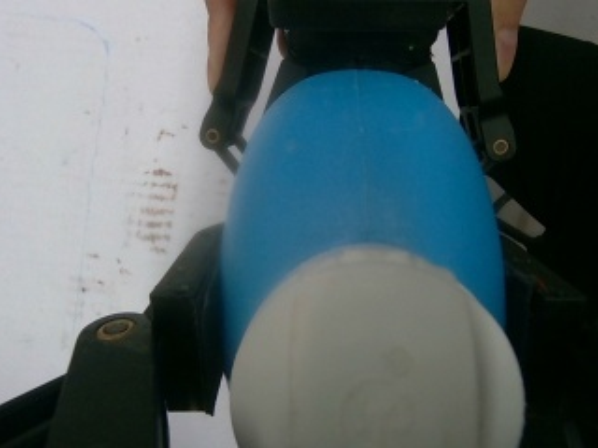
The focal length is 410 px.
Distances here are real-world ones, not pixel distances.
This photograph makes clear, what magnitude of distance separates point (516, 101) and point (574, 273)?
0.20 metres

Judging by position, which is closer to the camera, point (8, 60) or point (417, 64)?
point (417, 64)

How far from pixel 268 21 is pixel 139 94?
0.828ft

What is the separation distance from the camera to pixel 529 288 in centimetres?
7.4

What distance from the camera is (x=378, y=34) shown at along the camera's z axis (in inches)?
4.20

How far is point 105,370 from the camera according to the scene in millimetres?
61

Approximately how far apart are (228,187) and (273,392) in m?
0.30

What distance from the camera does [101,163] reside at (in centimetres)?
35.5

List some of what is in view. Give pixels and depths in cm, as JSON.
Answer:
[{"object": "white cap", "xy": [376, 359], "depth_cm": 5.3}]

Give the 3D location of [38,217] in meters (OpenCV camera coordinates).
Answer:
(-0.231, -0.006, 0.361)

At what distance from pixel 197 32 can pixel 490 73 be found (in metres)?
0.29

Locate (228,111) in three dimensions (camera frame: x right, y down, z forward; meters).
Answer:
(-0.024, -0.039, 0.139)

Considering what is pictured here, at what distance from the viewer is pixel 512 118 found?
17.18 inches

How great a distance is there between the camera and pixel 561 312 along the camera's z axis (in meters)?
0.07

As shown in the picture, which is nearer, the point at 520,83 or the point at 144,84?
the point at 144,84

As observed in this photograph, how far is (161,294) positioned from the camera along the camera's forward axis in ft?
0.24

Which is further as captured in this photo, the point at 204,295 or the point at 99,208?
the point at 99,208

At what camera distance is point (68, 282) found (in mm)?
362
